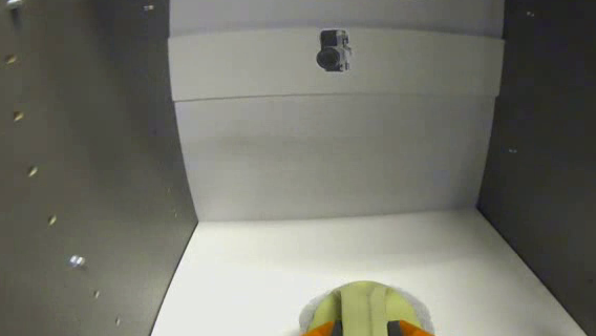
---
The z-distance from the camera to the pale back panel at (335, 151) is 35.8 centimeters.
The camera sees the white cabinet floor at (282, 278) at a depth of 29.7 centimeters.
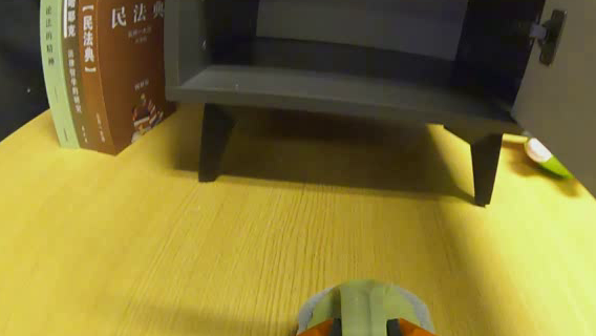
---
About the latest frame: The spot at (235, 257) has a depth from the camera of 28.5 centimeters.
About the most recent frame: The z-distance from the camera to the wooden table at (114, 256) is 27.3 centimeters.
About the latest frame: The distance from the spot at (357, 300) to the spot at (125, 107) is 41.1 centimeters.
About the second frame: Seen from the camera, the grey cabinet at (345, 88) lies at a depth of 31.1 centimeters.
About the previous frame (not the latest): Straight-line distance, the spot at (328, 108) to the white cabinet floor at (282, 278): 19.5 centimeters.
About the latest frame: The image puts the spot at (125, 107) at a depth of 41.2 centimeters.
